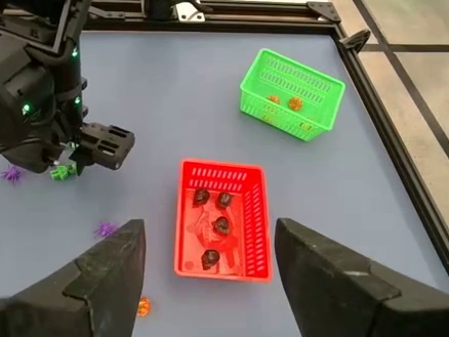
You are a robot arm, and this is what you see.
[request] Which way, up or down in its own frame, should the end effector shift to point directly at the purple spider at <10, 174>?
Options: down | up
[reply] down
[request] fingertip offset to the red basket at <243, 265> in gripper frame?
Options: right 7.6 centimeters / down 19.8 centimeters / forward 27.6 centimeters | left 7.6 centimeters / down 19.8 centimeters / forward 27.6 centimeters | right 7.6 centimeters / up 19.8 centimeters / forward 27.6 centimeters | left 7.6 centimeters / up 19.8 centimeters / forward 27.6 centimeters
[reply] right 7.6 centimeters / down 19.8 centimeters / forward 27.6 centimeters
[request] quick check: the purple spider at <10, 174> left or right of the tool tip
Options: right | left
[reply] left
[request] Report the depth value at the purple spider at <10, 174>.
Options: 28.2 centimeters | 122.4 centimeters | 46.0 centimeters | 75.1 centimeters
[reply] 46.0 centimeters
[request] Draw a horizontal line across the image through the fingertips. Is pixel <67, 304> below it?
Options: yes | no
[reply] yes
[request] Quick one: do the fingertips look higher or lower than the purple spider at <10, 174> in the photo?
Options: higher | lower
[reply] lower
